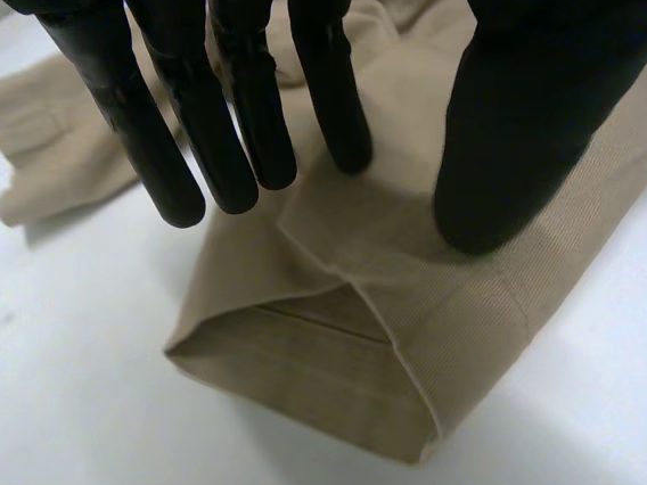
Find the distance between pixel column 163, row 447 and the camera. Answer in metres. 0.159 m
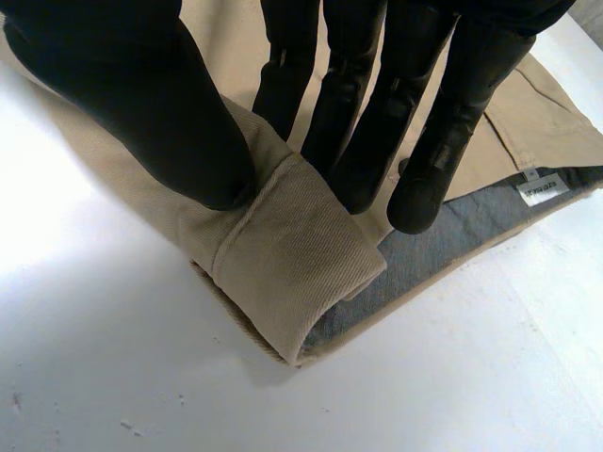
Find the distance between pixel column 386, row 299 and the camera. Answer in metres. 0.171 m
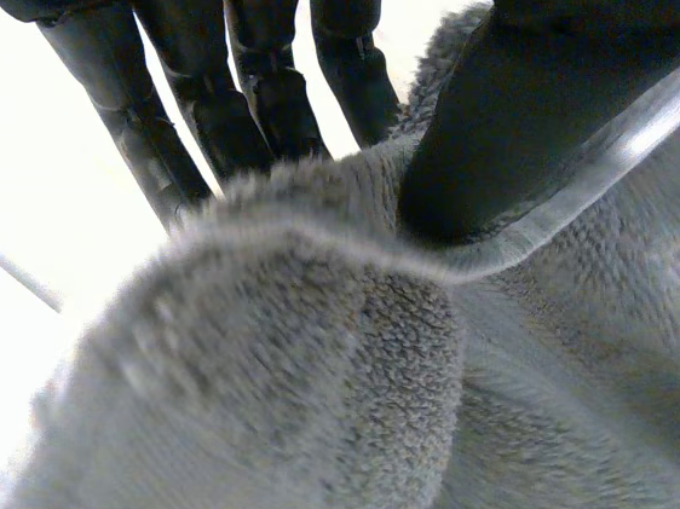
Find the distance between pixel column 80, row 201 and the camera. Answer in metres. 0.702 m
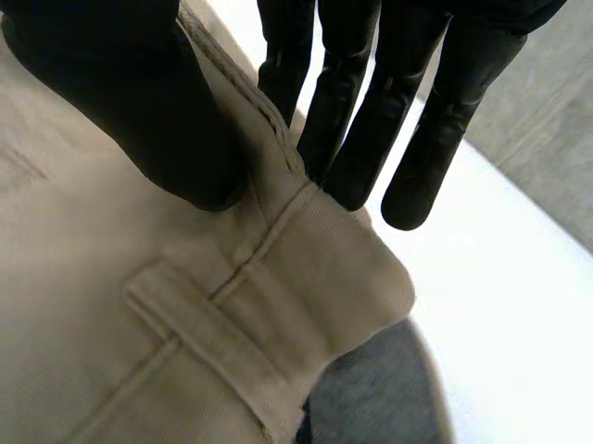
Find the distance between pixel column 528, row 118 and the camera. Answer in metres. 0.494 m
